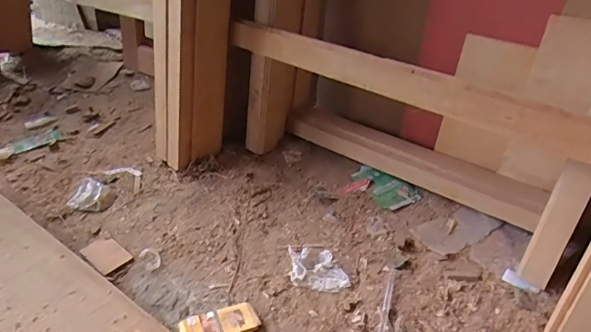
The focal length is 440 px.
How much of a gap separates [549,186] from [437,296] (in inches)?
15.50

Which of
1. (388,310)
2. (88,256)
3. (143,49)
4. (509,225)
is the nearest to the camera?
(388,310)

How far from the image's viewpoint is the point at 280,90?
105.6 cm

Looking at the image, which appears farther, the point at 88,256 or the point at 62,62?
the point at 62,62

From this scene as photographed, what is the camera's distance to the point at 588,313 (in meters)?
0.60

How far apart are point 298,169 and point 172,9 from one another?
0.46 meters

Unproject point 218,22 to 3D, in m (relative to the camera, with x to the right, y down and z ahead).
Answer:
(-0.165, -0.307, 0.943)

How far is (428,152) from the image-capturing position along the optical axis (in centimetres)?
106.6

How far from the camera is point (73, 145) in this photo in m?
1.15

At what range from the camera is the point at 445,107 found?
0.73 meters

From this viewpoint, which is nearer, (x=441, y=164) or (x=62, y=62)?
(x=441, y=164)

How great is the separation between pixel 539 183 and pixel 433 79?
1.388 ft

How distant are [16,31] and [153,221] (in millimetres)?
1087

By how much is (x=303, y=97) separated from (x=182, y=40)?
33.0cm

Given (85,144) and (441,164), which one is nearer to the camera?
(441,164)

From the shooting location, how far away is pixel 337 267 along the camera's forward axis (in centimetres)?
84.2

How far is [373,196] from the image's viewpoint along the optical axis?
1018 mm

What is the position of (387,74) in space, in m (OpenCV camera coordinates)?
(0.163, -0.163, 0.785)

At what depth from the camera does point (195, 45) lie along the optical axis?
36.69 inches

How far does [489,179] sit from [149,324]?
759 mm

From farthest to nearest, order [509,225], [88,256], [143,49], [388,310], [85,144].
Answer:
[143,49] > [85,144] > [509,225] > [88,256] > [388,310]

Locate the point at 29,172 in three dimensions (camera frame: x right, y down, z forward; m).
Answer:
(-0.630, 0.016, 1.048)

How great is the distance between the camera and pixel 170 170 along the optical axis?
105.2 cm
